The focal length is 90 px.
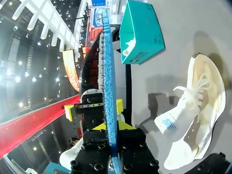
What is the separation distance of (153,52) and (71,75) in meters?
6.351

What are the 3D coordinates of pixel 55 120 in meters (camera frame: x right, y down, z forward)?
(-4.109, 2.282, 4.951)

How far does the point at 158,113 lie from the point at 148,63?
0.954 feet

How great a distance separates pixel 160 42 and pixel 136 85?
0.516 m

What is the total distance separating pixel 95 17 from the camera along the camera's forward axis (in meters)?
5.395

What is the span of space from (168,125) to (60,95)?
22.776ft

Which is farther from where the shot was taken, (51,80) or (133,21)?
(51,80)

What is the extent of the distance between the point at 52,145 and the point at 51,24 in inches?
327.59

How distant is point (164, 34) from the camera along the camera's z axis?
0.310m

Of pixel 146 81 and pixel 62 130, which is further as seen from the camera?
pixel 62 130

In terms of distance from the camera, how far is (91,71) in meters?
2.710

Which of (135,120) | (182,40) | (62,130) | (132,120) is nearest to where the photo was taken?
(182,40)

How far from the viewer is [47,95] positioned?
180.39 inches

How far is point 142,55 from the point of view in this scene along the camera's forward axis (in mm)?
455

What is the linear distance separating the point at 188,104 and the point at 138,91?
62.6 cm

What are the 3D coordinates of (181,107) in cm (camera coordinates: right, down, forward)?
(12.5, 3.8, 13.6)

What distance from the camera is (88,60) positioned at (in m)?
2.598

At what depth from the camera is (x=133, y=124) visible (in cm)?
86.3

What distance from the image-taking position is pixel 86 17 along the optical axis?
223.04 inches

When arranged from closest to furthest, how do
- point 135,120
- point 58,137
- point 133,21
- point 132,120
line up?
point 133,21 → point 135,120 → point 132,120 → point 58,137

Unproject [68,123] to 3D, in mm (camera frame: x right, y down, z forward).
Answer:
(-3401, 2623, 5573)

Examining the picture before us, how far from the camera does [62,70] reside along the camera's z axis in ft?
18.888

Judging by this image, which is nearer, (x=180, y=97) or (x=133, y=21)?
(x=180, y=97)
